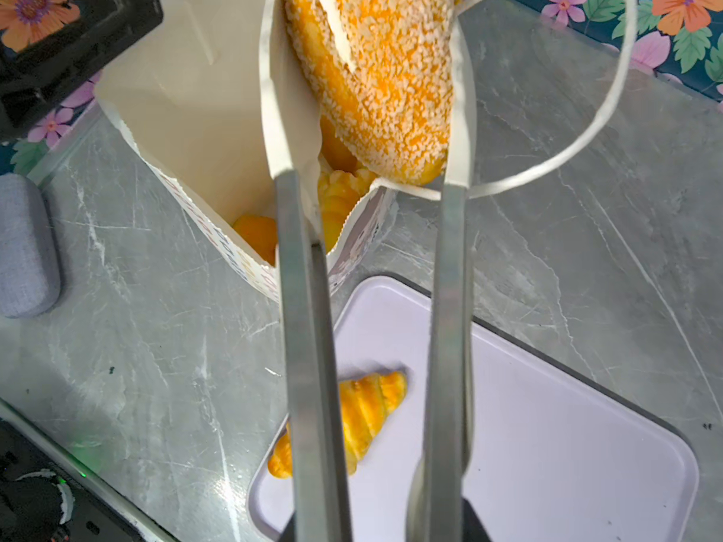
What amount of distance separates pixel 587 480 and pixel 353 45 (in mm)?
423

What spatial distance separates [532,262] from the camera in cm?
44.0

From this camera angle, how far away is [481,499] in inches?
14.79

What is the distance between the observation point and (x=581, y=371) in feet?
1.33

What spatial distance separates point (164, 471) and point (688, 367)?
552 mm

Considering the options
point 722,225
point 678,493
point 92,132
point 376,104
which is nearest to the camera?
point 376,104

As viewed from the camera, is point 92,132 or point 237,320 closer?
point 237,320

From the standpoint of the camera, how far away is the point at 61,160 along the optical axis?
20.90 inches

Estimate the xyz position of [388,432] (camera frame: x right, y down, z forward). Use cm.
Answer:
(2.9, 15.5, 39.9)

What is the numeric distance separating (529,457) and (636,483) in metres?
0.10

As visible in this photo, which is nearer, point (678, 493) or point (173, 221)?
point (678, 493)

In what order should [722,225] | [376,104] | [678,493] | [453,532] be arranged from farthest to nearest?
[722,225], [678,493], [376,104], [453,532]

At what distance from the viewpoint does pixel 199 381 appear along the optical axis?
0.43 meters

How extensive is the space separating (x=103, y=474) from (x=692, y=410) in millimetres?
605

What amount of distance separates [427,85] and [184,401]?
0.41 meters

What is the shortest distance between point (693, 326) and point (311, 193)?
48.7 cm

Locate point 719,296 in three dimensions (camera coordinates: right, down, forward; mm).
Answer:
(392, 27, 416)

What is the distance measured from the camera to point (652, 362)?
1.319 ft

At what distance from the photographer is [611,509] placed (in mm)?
365

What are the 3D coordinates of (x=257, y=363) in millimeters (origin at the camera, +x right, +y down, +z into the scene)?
(-110, 94, 430)

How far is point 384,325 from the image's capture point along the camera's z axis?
1.407 ft

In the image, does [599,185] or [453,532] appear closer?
[453,532]

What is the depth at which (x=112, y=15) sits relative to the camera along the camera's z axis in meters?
0.17
